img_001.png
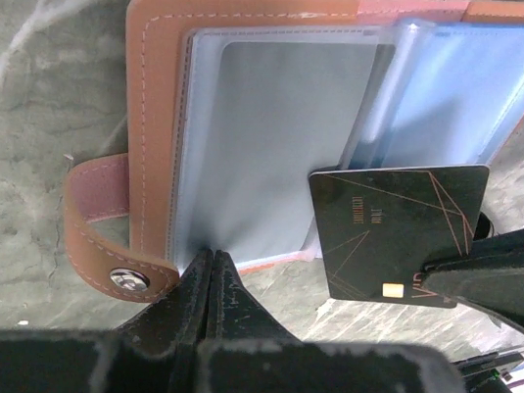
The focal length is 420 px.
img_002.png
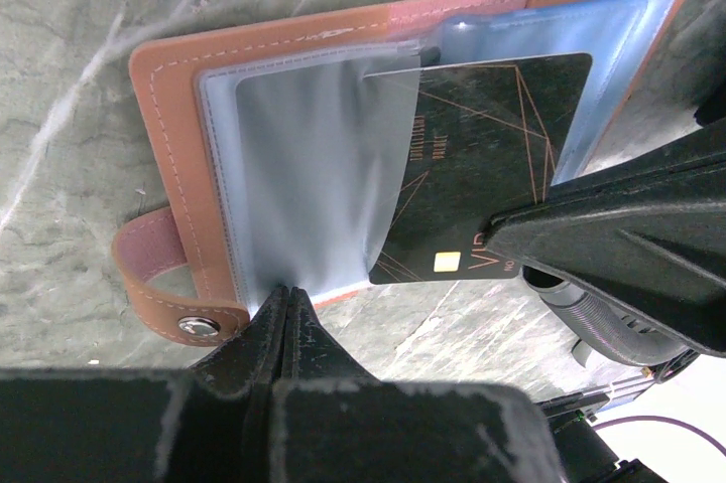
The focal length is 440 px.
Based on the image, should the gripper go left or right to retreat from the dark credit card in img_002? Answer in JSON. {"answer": "left"}
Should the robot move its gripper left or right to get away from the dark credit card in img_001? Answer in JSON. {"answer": "left"}
